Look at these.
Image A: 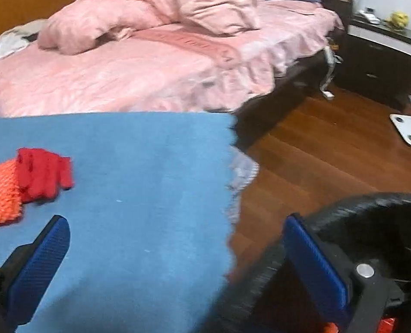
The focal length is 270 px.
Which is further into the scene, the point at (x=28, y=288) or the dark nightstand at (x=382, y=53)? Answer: dark nightstand at (x=382, y=53)
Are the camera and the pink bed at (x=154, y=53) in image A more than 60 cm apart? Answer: yes
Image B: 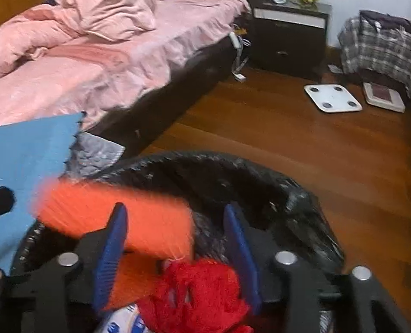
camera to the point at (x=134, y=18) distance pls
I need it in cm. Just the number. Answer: 99.8
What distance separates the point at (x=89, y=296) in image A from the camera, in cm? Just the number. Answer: 19.6
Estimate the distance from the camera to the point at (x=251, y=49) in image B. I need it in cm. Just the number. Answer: 165.0
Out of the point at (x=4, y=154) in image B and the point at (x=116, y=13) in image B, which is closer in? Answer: point at (x=4, y=154) in image B
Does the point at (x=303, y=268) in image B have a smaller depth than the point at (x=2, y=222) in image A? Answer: yes
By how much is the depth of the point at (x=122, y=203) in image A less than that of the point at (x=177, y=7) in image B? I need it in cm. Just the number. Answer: 113.1
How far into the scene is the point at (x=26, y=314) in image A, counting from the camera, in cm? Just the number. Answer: 6.1
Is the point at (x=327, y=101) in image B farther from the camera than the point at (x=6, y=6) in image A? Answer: no
